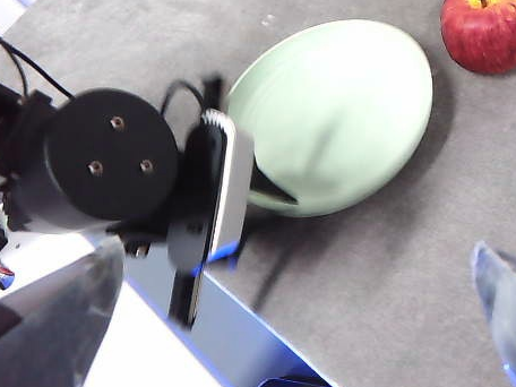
Prompt: Test item: indicate whether the plate located at (338, 110) is located left or right of the gripper. Reply in plain English.
Response: Right, as far as I can tell.

Prompt: What lateral correction lines the TCP up with the apple located at (489, 22)? Reply in plain English.
Response: 0.136 metres to the right or so.

Prompt: For the apple located at (489, 22), give the up-or-down offset from the gripper's boresight in the wrist image. Reply in plain English.
Response: Nudge it 0.030 metres up.

